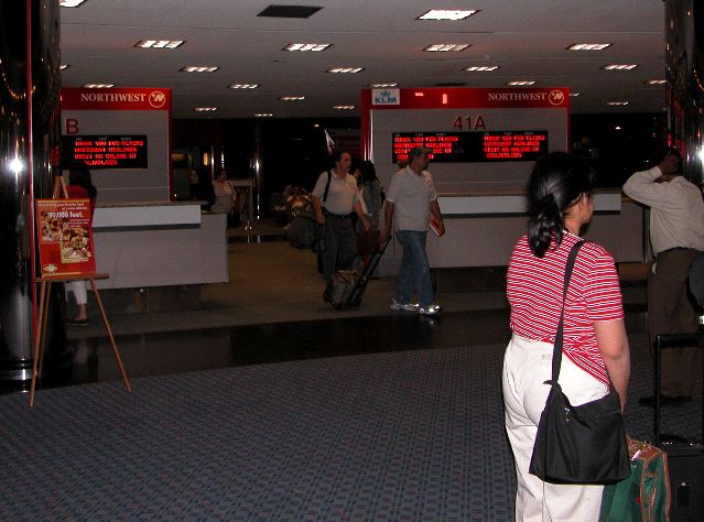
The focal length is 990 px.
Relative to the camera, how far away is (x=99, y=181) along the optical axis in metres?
15.5

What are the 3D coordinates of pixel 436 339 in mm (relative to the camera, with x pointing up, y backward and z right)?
(-659, -8305, 709)

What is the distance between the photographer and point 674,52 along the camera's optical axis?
7332 millimetres

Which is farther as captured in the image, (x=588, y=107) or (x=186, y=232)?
(x=588, y=107)

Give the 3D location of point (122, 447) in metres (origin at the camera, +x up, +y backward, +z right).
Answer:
(-0.97, -5.16, -1.19)

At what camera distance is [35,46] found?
6.87 m

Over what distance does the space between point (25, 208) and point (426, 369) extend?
9.89ft

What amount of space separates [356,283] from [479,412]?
4.33m

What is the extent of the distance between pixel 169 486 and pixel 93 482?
37 cm

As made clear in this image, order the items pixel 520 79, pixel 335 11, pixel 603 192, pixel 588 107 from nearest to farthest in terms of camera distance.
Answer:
pixel 335 11
pixel 603 192
pixel 520 79
pixel 588 107

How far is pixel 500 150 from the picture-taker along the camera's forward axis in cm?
1552

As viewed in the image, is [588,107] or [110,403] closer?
[110,403]

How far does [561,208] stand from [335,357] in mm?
4862

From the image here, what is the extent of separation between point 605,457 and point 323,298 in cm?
780

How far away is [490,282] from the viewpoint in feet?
38.3

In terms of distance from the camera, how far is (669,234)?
18.6ft

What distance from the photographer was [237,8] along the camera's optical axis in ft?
29.3

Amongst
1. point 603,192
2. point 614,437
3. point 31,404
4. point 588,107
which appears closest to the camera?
point 614,437

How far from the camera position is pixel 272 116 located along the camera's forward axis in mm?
24188

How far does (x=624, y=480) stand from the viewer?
115 inches

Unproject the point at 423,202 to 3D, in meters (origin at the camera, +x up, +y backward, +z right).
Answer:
(0.57, -9.58, 0.69)

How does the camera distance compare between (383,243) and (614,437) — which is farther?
(383,243)

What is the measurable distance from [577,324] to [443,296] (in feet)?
27.8
